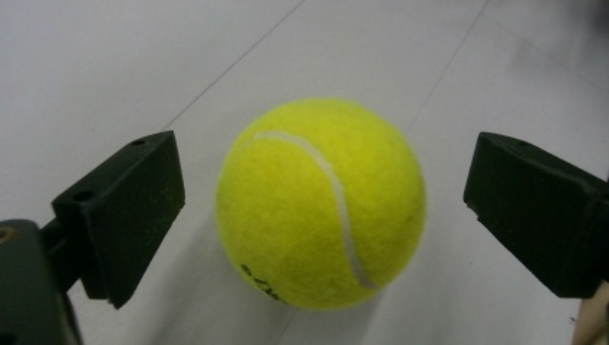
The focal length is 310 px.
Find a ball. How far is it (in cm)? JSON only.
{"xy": [321, 201], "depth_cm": 7.2}
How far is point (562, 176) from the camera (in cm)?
6.5
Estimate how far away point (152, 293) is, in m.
0.113
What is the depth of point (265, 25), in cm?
17.1
